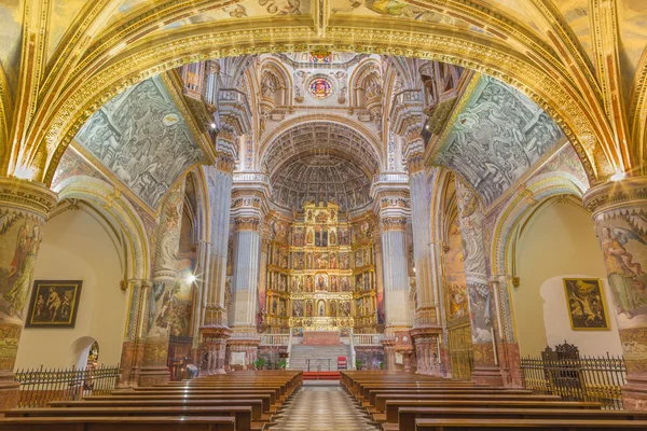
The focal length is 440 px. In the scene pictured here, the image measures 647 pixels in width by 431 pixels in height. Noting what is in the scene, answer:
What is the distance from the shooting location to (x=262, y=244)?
3316 cm

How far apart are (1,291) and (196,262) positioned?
12.0 metres

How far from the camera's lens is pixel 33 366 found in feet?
36.8

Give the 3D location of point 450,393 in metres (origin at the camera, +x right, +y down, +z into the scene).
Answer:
(1.89, 2.67, 6.52)

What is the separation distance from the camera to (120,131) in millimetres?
9781

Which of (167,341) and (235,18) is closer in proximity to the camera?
(235,18)

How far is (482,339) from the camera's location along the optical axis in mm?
11461

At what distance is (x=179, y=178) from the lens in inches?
517

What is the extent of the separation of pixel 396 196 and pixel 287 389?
1860 cm

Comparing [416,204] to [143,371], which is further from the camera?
[416,204]

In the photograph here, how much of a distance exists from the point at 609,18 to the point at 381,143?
22.5 m

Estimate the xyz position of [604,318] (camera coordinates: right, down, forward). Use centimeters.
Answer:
(713, 261, 1107)

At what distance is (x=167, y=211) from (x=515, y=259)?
10.00m

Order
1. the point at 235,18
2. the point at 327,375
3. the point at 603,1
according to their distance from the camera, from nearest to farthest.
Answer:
the point at 603,1
the point at 235,18
the point at 327,375

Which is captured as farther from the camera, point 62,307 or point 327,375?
point 327,375

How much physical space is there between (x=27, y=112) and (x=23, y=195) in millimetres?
1395

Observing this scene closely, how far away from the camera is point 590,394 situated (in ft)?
31.1

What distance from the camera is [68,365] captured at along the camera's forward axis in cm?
1142

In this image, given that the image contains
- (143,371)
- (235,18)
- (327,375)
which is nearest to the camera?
(235,18)

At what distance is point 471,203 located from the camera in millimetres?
12695

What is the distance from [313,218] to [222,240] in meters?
18.1

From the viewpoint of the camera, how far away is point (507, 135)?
33.0 ft

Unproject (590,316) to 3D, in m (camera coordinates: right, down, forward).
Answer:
(6.82, 2.58, 11.14)
